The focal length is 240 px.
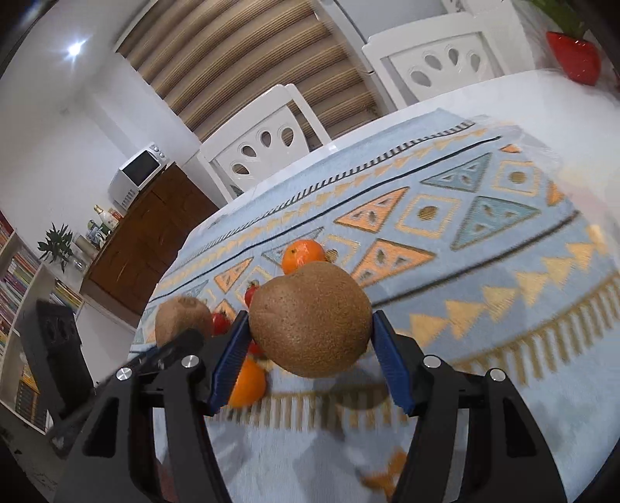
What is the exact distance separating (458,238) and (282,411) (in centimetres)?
18.7

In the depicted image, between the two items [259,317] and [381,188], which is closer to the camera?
[259,317]

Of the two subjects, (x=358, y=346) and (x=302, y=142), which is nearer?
(x=358, y=346)

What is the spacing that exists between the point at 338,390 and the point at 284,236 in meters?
0.19

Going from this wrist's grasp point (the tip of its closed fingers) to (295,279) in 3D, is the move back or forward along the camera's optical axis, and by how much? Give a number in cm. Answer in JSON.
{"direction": "back", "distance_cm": 2.4}

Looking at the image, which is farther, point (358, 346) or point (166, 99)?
point (166, 99)

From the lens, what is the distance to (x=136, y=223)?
1.17 meters

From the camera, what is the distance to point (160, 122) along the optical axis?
4.663 ft

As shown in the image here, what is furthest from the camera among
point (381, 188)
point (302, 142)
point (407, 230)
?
point (302, 142)

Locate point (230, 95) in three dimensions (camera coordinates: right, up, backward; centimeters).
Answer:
(-56.9, 114.0, -135.8)

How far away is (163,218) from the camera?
1362 mm

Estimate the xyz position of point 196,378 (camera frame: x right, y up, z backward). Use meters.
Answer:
(-0.039, -0.042, -0.067)

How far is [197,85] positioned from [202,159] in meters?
1.24

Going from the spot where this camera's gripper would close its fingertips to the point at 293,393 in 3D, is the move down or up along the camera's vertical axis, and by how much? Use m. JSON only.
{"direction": "down", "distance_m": 0.068}

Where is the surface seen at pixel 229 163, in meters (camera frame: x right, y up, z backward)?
(-0.240, 0.275, -0.644)

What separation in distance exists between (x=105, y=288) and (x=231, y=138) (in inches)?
40.04

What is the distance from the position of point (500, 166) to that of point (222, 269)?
14.40 inches

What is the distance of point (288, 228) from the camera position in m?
0.29

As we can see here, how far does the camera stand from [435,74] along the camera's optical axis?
0.38 meters

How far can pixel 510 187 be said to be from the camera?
0.14 metres

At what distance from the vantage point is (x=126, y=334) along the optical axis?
116.0 centimetres

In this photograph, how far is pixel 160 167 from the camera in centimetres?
145.8

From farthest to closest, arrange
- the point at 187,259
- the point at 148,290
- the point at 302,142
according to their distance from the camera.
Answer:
the point at 148,290 → the point at 302,142 → the point at 187,259

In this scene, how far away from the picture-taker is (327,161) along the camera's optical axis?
1.273ft

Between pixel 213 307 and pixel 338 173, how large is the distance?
0.831ft

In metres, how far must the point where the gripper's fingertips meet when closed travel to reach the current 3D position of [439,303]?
0.09

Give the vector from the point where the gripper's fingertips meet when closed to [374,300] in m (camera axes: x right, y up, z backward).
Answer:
(0.047, 0.003, -0.043)
